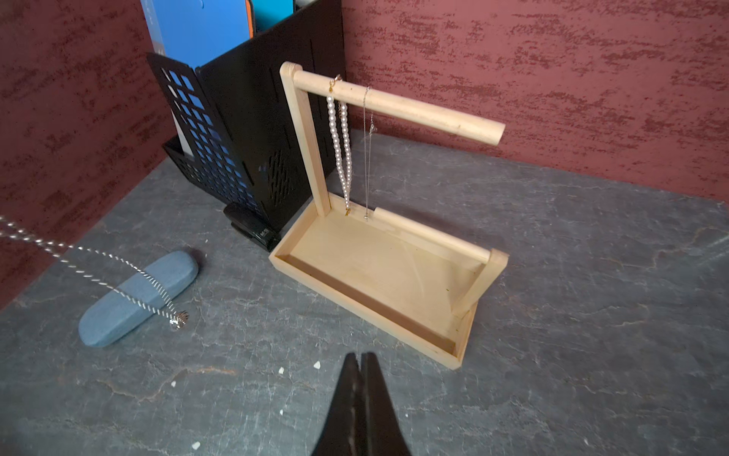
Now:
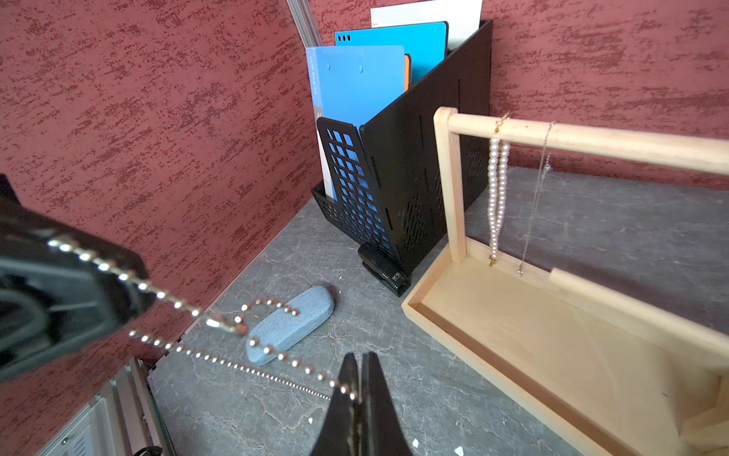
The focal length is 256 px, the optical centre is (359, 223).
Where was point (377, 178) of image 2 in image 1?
[226, 128]
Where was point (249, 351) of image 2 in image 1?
[84, 336]
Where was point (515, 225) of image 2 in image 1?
[371, 183]
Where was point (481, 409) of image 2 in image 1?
[335, 329]
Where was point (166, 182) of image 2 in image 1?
out of view
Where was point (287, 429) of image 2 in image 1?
[144, 401]
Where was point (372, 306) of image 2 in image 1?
[242, 264]
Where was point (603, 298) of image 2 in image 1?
[404, 225]
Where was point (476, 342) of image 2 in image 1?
[334, 279]
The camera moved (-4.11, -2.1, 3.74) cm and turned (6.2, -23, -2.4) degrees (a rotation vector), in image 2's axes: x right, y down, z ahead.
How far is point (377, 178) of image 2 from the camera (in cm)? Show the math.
Match in image 1: (226, 128)
Lens distortion: small
Corrected for the turn = (226, 128) rotated by (-6.2, 23, 2.4) degrees = (344, 164)
Shift in x = 344 - 377 = -33 px
Pixels from centre = 344 - 359 = -15 px
Depth = (focal length * move right - pixels from centre * move ahead) / shift = (256 * (-4.11) - (-15) * 3.74) / (-33) = (-1052.16 - (-56.1)) / (-33) = -996.06 / (-33) = 30.2 cm
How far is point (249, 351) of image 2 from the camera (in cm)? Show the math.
Match in image 1: (84, 336)
Lens distortion: small, but non-square pixels can throw off triangulation
Estimated depth ~ 42.1 cm
